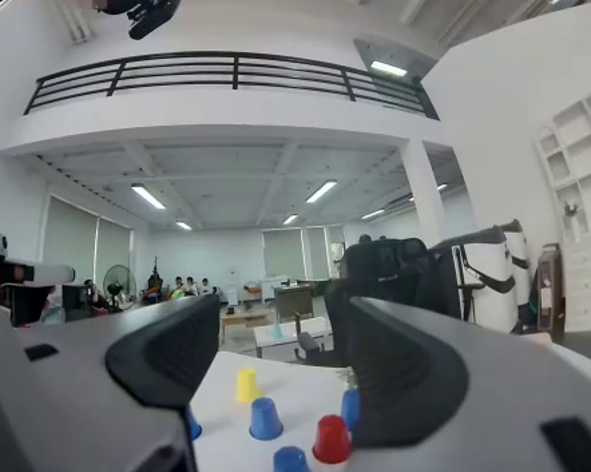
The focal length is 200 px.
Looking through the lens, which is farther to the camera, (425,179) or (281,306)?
(281,306)

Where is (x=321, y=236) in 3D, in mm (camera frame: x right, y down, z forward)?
(871, 7, 6732)

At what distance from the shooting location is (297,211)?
5778 millimetres

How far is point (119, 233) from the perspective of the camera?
4523 millimetres

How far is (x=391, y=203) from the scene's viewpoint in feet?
18.649

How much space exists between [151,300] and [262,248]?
3.739m

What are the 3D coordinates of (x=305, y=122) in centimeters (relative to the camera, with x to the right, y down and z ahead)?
(11.4, -110.7, 176.9)

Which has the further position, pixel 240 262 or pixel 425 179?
pixel 240 262

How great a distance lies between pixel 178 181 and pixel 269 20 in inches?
125.69

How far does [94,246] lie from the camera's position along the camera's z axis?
3.425 meters

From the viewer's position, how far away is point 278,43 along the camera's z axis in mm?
2165

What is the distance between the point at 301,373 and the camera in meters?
0.621

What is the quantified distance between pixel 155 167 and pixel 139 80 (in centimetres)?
121.7

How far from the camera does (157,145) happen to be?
1986mm

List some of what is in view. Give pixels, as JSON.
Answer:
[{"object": "yellow cup", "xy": [246, 387]}]

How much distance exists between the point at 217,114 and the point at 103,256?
4874 millimetres

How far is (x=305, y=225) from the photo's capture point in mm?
6645
